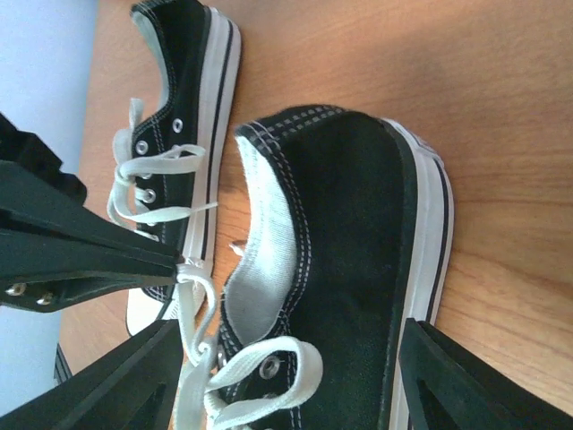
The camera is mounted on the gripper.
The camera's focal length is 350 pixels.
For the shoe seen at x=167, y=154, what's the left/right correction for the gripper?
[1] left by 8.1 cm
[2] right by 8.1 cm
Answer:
1
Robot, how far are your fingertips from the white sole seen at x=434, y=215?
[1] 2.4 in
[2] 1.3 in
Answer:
1
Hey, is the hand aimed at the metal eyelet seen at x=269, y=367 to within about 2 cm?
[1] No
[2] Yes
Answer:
1
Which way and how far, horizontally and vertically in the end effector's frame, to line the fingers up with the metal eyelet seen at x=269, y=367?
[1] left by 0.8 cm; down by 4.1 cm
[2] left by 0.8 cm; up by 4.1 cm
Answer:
1
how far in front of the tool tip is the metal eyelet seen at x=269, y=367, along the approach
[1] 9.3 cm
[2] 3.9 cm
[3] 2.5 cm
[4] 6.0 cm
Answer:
3
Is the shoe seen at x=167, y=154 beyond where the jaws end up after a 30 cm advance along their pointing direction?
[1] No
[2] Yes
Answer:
1
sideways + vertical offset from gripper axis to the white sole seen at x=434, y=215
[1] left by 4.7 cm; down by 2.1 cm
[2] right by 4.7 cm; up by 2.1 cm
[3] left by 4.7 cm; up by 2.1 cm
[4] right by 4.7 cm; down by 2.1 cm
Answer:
2
